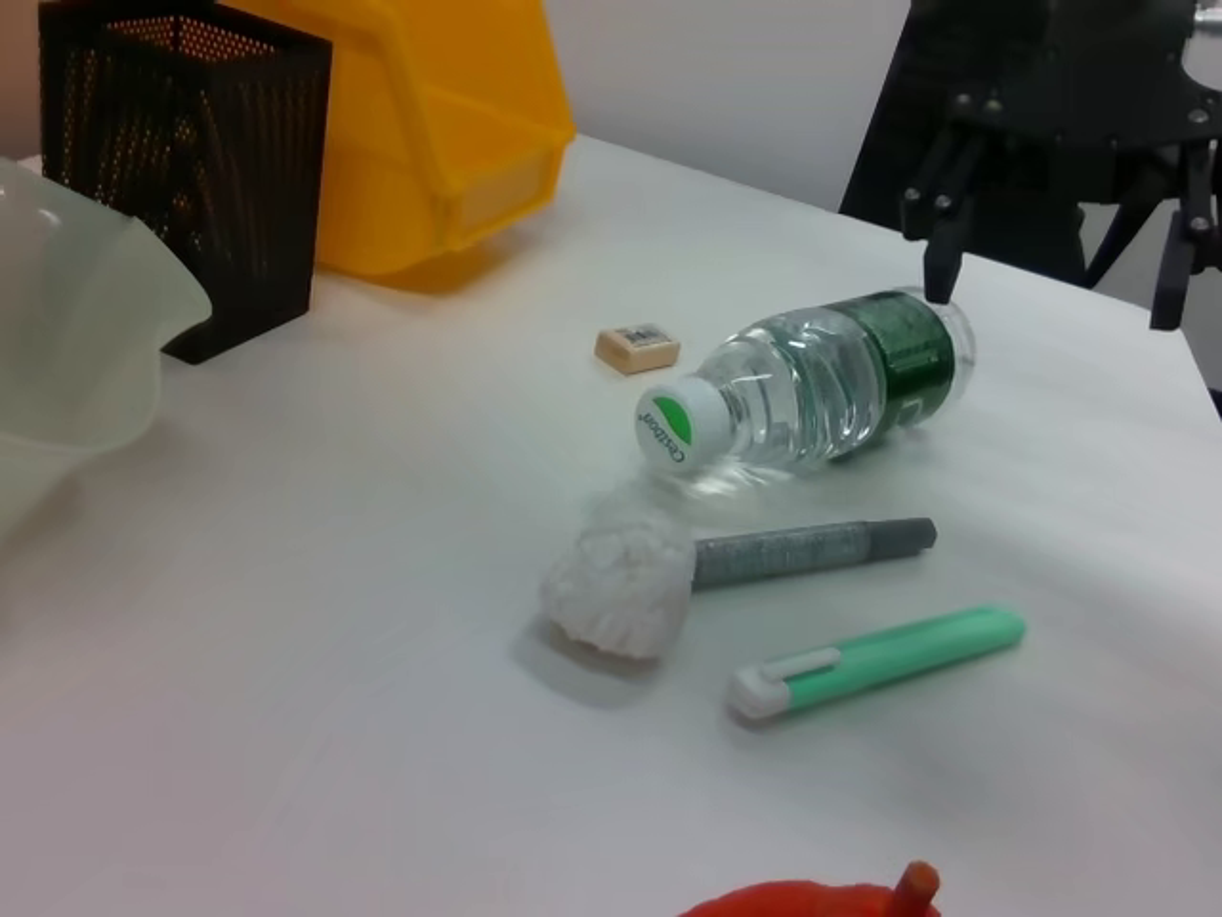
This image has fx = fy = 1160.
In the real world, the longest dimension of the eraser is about 1.4 in.
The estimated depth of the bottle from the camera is 16.8 in.
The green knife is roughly 0.6 in across.
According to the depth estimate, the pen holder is 15.4 in from the camera.
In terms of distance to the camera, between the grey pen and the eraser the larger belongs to the eraser.
